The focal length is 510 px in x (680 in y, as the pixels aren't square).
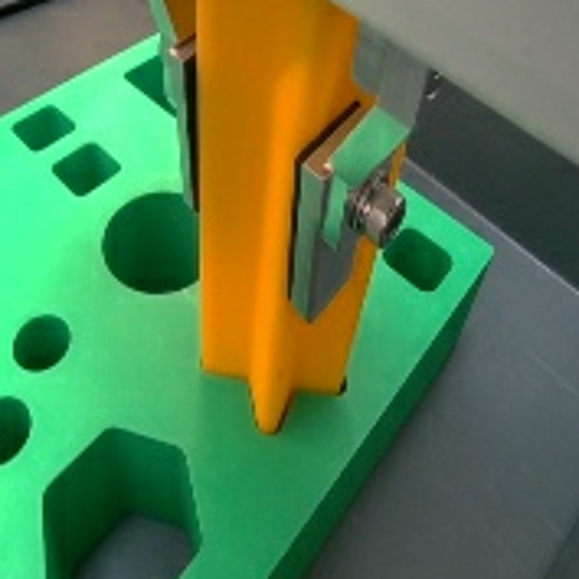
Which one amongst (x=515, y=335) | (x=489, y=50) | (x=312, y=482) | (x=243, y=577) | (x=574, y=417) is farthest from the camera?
(x=515, y=335)

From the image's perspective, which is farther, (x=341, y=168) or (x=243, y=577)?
(x=243, y=577)

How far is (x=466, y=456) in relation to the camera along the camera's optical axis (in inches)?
9.64

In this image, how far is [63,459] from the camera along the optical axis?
165mm

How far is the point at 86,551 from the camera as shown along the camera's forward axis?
0.637ft

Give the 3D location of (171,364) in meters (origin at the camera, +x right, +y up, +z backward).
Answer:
(-0.045, -0.022, -0.192)

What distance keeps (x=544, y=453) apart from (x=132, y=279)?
212mm

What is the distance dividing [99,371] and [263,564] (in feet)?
0.268

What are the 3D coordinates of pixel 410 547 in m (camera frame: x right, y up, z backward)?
(0.051, -0.082, -0.217)

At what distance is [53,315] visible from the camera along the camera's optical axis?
19.8cm

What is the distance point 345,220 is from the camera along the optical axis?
12.1cm

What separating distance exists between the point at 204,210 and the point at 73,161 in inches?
5.74

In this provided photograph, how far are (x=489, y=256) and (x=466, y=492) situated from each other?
8.2cm

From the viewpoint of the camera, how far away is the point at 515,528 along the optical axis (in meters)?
0.228

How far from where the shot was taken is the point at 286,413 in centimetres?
18.4

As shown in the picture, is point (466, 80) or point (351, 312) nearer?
point (466, 80)

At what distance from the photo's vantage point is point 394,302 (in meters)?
0.222

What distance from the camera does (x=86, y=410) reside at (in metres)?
0.176

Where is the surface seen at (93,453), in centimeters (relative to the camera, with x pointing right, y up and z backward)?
(-7.0, -4.4, -17.3)

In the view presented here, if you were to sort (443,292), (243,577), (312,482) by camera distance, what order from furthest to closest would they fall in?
(443,292) → (312,482) → (243,577)

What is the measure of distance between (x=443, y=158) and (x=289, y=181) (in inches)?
9.61
